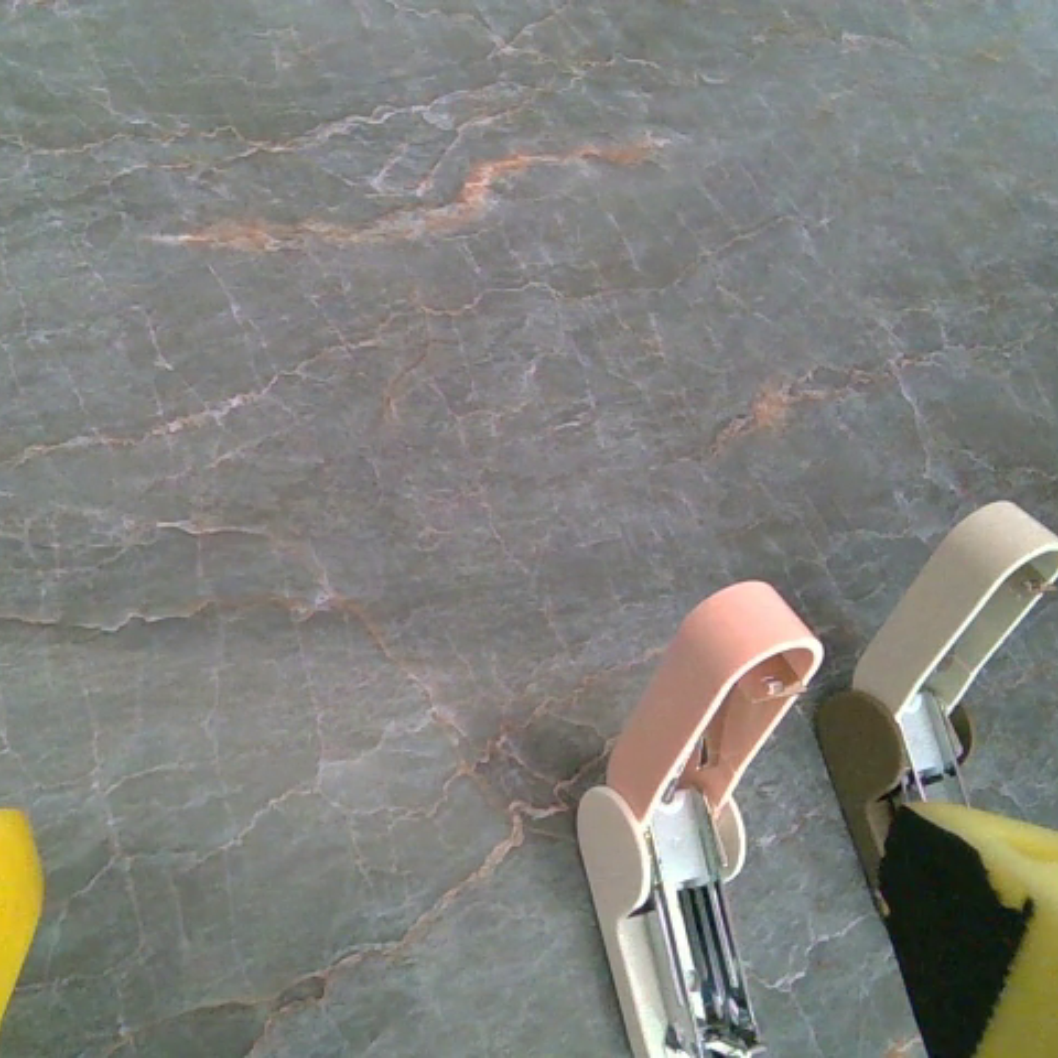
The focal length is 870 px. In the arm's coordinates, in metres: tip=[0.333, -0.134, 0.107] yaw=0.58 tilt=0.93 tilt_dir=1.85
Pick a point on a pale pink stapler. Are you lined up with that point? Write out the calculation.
Pale pink stapler: pixel (660, 832)
Where the gripper would land if lowered straight down: (290, 883)
Error right in the image ≈ 0.073 m
Error up in the image ≈ 0.009 m
Image right, in the arm's axes = (cos(yaw), sin(yaw)) = (cos(0.58), sin(0.58)) = (0.836, 0.548)
Image up, in the arm's axes = (-sin(yaw), cos(yaw)) = (-0.548, 0.836)
Move = error right · image right + error up · image up = 0.073 · (0.836, 0.548) + 0.009 · (-0.548, 0.836) = (0.056, 0.048) m
New position = tip + move = (0.333, -0.134) + (0.056, 0.048) = (0.389, -0.086) m
Distance to move = √(0.056² + 0.048²) = 0.074 m
Lined up (within 0.02 m)? 0.074 ≥ 0.02, so no
